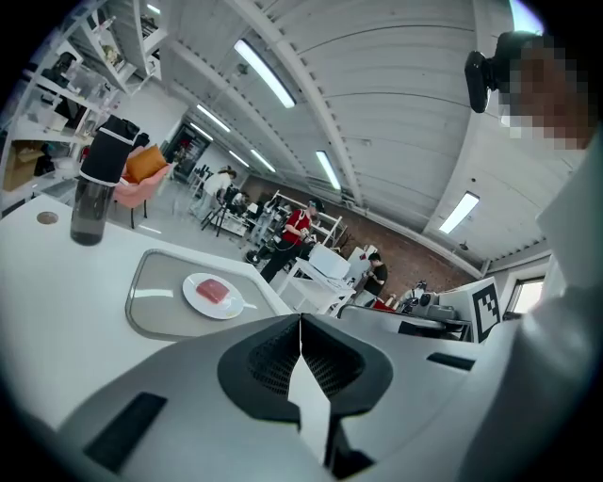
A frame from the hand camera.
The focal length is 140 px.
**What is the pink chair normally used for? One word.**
Sitting

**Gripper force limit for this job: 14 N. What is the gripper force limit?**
The gripper force limit is 14 N.

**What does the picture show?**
A fisheye view over a gripper shows a white table with a tray, a plate holding a reddish piece of food and a dark bottle, with people working in a large room behind.

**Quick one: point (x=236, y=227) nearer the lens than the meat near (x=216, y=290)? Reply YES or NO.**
NO

